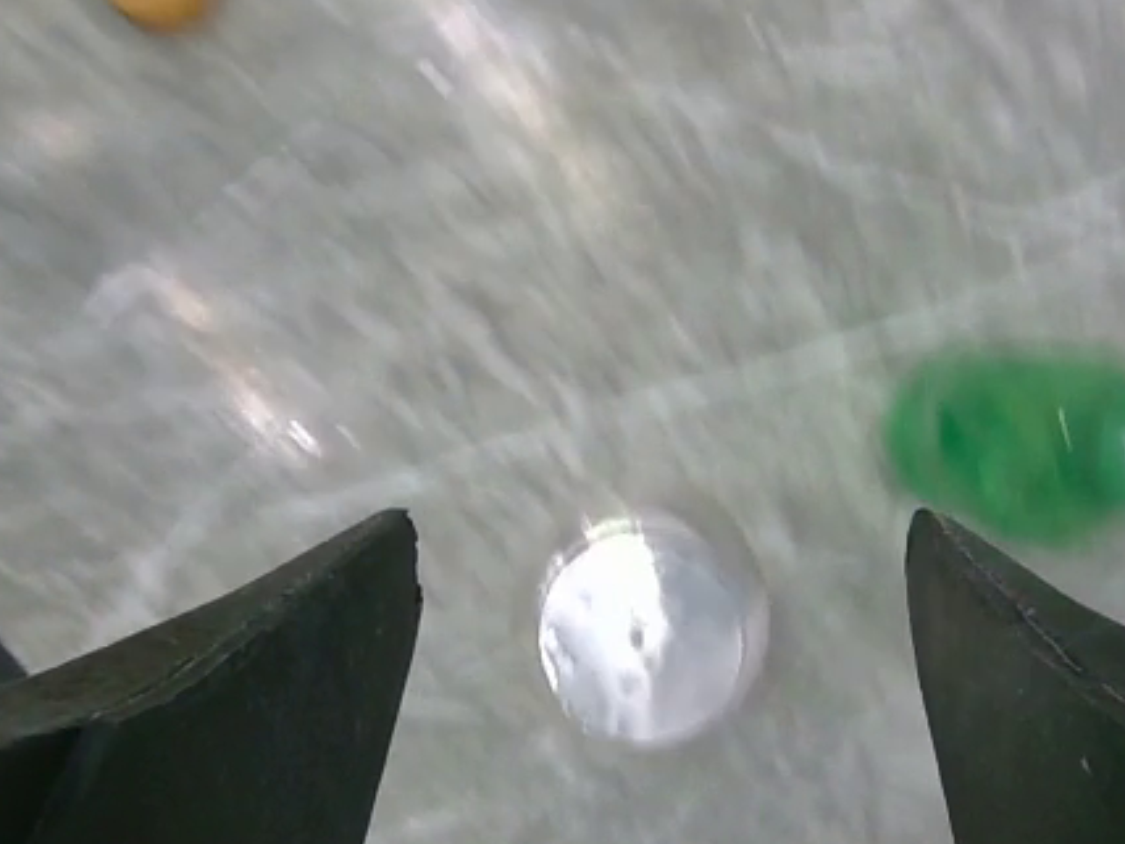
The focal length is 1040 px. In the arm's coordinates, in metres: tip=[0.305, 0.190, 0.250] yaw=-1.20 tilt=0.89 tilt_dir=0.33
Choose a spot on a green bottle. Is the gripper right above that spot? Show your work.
Green bottle: pixel (1044, 445)
Going straight down, the gripper lands at: (650, 465)
Offset right in the picture: about 0.150 m
Offset up in the picture: about 0.008 m
Picture right, in the arm's axes = (cos(yaw), sin(yaw)) = (cos(-1.20), sin(-1.20)) = (0.362, -0.932)
Picture up, in the arm's axes = (-sin(yaw), cos(yaw)) = (0.932, 0.362)
Move = offset right * picture right + offset up * picture up = 0.150 * (0.362, -0.932) + 0.008 * (0.932, 0.362) = (0.062, -0.137) m
Target = tip + move = (0.305, 0.190) + (0.062, -0.137) = (0.367, 0.053) m
Length of the move = sqrt(0.062^2 + (-0.137)^2) = 0.150 m
Lined up (within 0.02 m)? 0.150 >= 0.02, so no
